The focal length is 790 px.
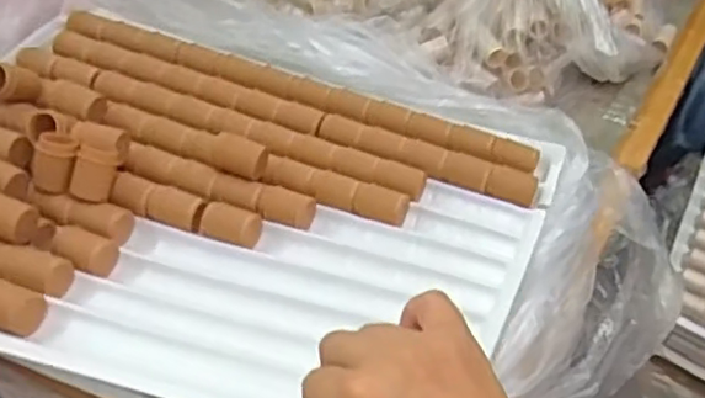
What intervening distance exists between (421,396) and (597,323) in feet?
0.854

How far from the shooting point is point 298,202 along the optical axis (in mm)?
545

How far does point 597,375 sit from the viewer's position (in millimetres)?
501

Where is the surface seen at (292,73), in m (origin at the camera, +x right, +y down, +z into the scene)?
(-0.048, -0.101, 0.643)

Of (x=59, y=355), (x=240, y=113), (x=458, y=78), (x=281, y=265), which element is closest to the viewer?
(x=59, y=355)

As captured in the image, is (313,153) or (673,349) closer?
(313,153)

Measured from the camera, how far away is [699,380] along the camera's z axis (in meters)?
0.765

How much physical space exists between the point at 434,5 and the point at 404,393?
0.481m

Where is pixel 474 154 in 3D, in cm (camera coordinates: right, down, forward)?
(9.2, -3.3, 58.9)

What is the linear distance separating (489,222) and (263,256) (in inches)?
6.27

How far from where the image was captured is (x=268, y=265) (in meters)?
0.526

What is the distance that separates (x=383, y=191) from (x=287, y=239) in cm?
7.4

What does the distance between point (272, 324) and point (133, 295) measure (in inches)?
3.58

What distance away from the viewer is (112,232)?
1.725ft

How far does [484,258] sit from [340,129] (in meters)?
0.151

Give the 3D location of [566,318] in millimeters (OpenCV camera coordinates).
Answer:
(139, 77, 501)

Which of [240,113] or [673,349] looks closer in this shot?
[240,113]

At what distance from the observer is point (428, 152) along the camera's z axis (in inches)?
22.84

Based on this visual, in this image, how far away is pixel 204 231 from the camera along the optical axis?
0.530 meters

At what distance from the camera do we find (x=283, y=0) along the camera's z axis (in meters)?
0.783

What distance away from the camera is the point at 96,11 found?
0.687 metres

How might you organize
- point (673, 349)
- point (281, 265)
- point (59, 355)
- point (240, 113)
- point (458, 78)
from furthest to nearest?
point (673, 349)
point (458, 78)
point (240, 113)
point (281, 265)
point (59, 355)
